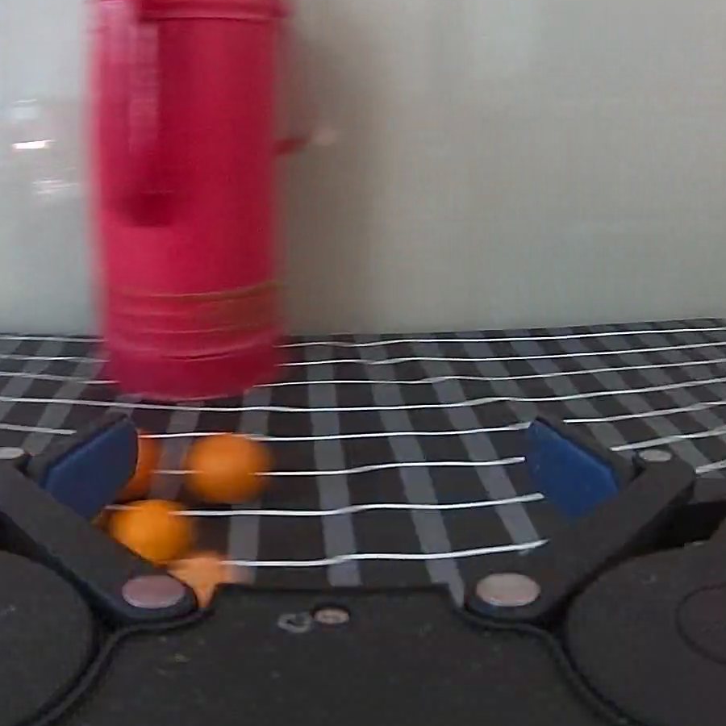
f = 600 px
the orange at 228,467 grasp width - 1.6 inches
